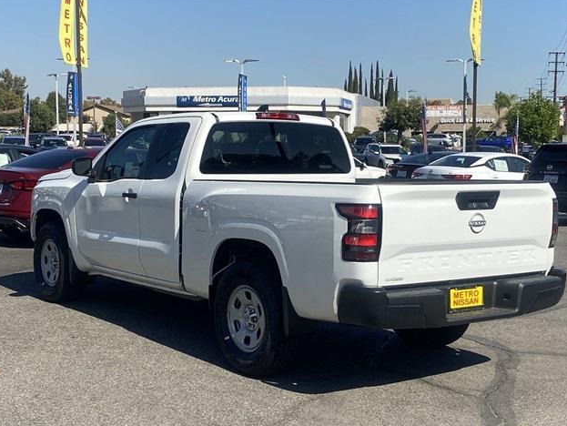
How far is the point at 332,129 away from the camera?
7.03 metres

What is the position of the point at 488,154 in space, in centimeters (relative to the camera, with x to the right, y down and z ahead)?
(533, -153, 1847)

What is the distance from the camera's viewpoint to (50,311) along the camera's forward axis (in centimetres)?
727

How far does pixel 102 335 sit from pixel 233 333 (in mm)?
1544

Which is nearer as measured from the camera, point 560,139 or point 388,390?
point 388,390

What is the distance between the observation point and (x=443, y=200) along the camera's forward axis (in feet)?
15.7

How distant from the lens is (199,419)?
4491 mm

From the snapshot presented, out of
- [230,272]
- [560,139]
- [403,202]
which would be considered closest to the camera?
[403,202]

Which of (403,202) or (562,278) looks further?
(562,278)

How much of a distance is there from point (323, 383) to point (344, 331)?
1583 mm

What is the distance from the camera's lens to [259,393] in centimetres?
497

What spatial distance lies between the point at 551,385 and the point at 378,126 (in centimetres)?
7411

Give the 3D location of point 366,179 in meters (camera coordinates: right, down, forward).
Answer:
(0.62, -0.25, 5.27)

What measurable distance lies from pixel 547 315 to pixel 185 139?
4.31 meters

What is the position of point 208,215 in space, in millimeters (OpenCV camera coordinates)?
(-583, 18, 5533)

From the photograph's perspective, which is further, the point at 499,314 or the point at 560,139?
the point at 560,139

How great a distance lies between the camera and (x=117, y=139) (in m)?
7.04

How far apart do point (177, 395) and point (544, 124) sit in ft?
160

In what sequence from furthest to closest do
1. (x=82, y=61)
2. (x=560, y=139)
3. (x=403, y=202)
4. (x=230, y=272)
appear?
(x=560, y=139) > (x=82, y=61) > (x=230, y=272) > (x=403, y=202)

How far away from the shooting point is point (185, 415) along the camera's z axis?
4545mm

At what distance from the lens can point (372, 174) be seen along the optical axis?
11022mm

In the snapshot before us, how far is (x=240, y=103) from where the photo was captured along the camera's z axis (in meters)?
29.3

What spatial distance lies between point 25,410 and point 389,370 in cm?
270
